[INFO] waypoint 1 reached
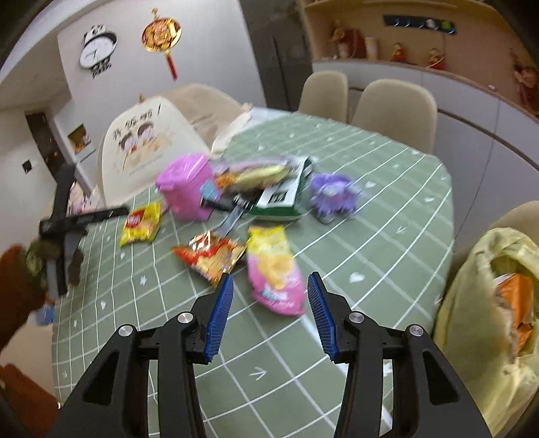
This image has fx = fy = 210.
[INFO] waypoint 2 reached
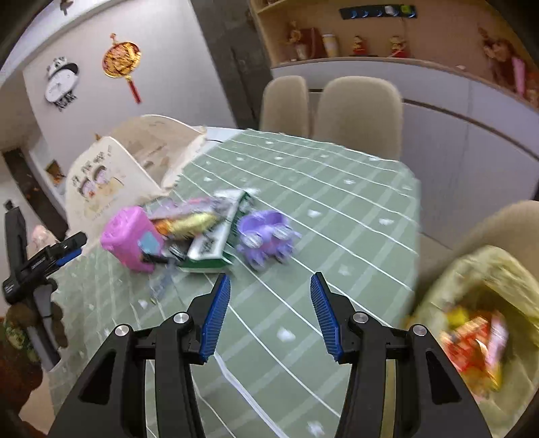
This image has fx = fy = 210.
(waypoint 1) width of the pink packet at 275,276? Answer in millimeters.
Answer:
56 mm
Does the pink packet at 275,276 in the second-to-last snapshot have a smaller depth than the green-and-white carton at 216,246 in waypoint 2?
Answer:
Yes
